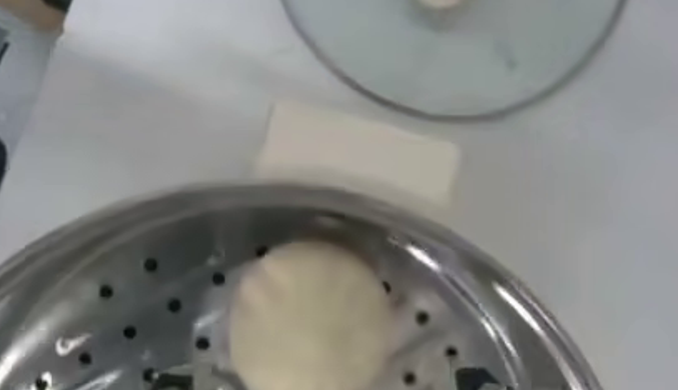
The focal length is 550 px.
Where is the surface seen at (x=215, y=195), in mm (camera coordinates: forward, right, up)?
(194, -44, 0)

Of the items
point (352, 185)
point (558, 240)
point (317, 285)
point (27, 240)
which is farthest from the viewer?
point (558, 240)

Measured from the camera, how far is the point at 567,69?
44.0 centimetres

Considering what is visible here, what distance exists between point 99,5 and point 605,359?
0.470 meters

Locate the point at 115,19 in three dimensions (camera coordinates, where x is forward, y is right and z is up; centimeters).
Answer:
(40.6, -16.6, 12.9)

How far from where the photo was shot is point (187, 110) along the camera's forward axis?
40.7 cm

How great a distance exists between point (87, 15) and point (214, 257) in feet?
0.832

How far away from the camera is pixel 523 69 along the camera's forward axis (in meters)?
0.435

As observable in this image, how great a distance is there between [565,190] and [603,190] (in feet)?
0.101

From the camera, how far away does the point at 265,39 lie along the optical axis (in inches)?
16.43

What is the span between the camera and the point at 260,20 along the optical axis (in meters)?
0.418

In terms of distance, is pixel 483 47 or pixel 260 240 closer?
pixel 260 240

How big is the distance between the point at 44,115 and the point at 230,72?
14.2 centimetres

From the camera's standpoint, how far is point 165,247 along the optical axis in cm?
25.0

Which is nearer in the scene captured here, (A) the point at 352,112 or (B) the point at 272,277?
(B) the point at 272,277

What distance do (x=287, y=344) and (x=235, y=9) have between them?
28.0cm

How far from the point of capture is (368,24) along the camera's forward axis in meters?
0.421

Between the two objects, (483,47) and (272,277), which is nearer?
(272,277)

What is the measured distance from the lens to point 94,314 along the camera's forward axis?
245 millimetres

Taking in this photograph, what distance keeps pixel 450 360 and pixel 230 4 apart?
0.299m

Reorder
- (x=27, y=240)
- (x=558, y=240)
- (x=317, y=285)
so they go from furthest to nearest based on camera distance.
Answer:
(x=558, y=240), (x=27, y=240), (x=317, y=285)

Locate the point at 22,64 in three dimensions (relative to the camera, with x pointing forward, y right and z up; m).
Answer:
(0.872, -0.516, 0.213)

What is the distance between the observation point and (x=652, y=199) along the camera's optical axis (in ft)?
1.462
